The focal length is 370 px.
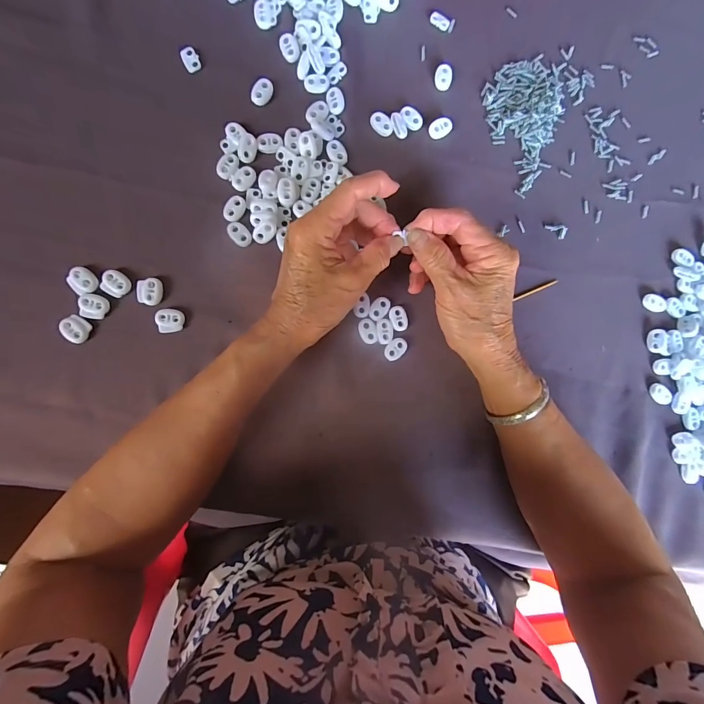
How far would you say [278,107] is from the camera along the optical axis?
1.059 feet

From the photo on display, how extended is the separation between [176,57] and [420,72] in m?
0.214

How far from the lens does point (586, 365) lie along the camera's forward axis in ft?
1.178

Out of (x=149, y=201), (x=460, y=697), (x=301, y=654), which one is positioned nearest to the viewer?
(x=460, y=697)

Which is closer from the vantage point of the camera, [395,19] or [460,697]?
[460,697]

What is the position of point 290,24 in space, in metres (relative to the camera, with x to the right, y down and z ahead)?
(-0.054, -0.286, 0.323)

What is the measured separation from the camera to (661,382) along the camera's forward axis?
0.371 m

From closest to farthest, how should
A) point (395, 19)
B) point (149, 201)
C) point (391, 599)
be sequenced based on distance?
point (391, 599), point (149, 201), point (395, 19)

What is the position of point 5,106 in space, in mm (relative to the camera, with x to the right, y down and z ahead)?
(-270, -191, 288)

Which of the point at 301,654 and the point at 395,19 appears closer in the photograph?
the point at 301,654

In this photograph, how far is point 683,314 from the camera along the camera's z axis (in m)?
0.371

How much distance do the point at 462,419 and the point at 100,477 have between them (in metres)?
0.283

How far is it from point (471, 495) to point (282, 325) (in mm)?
230

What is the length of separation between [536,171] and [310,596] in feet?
1.329

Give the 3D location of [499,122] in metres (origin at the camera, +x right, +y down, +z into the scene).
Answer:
(0.139, -0.218, 0.350)

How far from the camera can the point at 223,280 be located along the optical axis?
0.314 meters

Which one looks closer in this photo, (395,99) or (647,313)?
(395,99)

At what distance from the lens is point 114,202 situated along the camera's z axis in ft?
1.001

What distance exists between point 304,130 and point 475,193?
0.545 feet

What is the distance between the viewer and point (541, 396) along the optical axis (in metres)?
0.290

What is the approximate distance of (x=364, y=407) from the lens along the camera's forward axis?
0.330 meters

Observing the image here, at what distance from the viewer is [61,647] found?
189mm

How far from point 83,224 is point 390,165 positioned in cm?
26.5
